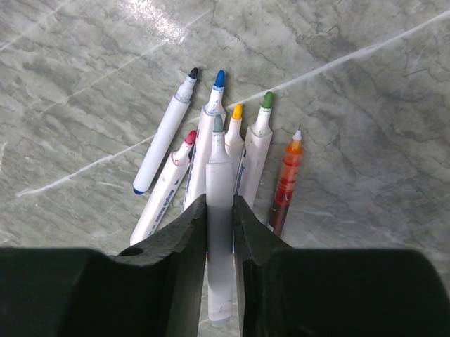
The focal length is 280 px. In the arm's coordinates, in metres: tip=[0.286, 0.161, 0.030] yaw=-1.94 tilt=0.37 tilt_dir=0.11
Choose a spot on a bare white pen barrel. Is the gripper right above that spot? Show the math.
Bare white pen barrel: pixel (178, 104)
Where the gripper would land: (220, 201)
Gap right in the image ≈ -0.022 m
Gap up in the image ≈ 0.049 m
Image right, in the arm's axes = (cos(yaw), sin(yaw)) = (cos(-1.94), sin(-1.94)) = (-0.361, -0.933)
Image up, in the arm's axes = (-sin(yaw), cos(yaw)) = (0.933, -0.361)
Move = gap right · image right + gap up · image up = -0.022 · (-0.361, -0.933) + 0.049 · (0.933, -0.361) = (0.054, 0.003) m
Goal = tip + move = (0.286, 0.161) + (0.054, 0.003) = (0.340, 0.164) m
Length of the move = √(0.054² + 0.003²) = 0.054 m
Lined up (within 0.02 m)? 0.054 ≥ 0.02, so no
